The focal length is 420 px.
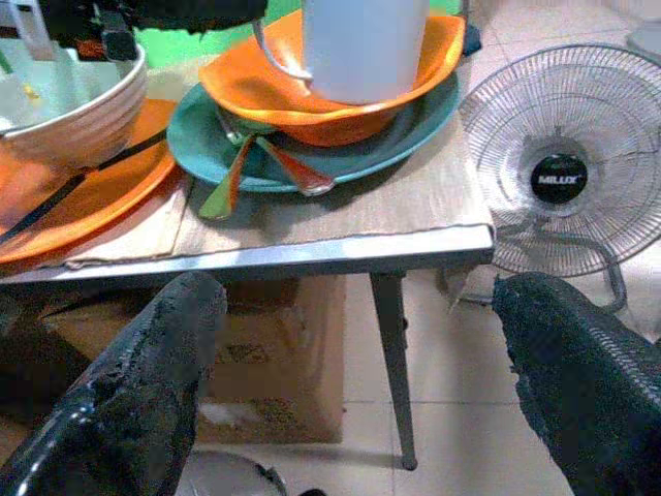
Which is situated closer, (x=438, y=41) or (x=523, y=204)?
(x=438, y=41)

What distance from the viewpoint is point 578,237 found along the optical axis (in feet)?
2.63

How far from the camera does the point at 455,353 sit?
0.88 metres

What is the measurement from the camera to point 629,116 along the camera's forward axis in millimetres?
694

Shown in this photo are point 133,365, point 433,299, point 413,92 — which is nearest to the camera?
point 133,365

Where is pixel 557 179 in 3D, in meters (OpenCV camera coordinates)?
(0.389, -0.111, 0.718)

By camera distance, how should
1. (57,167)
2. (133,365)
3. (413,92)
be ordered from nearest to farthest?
1. (133,365)
2. (413,92)
3. (57,167)

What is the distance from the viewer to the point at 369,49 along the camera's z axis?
27.4cm

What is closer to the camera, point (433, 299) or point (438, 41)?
point (438, 41)

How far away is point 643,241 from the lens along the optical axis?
752 mm

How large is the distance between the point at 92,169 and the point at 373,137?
0.25 metres

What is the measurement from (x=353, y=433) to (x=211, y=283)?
82.4cm

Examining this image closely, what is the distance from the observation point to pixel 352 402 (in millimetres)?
862

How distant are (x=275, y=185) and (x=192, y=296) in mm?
195

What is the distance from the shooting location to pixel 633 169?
711 millimetres

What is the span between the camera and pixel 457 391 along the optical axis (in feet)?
2.75

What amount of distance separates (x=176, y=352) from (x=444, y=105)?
27.7 centimetres

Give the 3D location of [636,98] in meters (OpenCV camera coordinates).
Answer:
(0.498, -0.236, 0.681)

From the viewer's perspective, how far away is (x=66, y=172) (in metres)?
0.37

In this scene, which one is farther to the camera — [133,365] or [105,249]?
[105,249]

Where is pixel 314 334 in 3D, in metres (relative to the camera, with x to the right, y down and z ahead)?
(-0.024, 0.133, 0.619)

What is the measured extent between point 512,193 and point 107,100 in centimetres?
69.1

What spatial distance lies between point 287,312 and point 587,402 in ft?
1.45
